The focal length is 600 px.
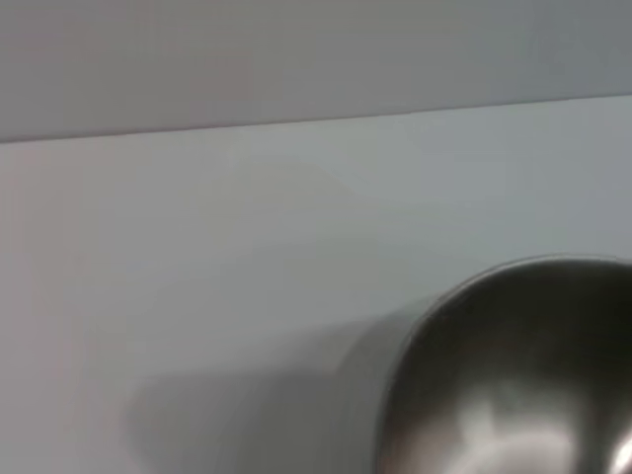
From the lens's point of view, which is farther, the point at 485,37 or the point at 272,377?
the point at 485,37

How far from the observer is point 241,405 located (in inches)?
12.42

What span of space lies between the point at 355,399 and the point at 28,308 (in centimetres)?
18.7

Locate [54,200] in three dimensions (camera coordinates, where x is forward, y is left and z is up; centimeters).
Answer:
(38.0, 16.0, 2.4)

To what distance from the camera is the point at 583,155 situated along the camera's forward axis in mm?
463

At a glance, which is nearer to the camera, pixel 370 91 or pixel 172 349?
pixel 172 349

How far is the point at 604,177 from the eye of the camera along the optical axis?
0.452m

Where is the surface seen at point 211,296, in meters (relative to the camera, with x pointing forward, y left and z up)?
(0.352, 0.057, -0.033)

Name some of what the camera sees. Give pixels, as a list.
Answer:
- bowl (523, 375)

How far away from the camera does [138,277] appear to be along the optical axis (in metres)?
0.354

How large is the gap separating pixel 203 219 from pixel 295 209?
6.0 centimetres

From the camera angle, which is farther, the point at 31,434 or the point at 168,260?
the point at 168,260

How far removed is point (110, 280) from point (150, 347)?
5.0cm

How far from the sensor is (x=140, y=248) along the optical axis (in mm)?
366

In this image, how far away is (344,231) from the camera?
1.287 ft

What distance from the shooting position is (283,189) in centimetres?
40.8

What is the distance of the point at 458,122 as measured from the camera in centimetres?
46.6

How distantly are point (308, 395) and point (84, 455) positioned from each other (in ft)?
0.374
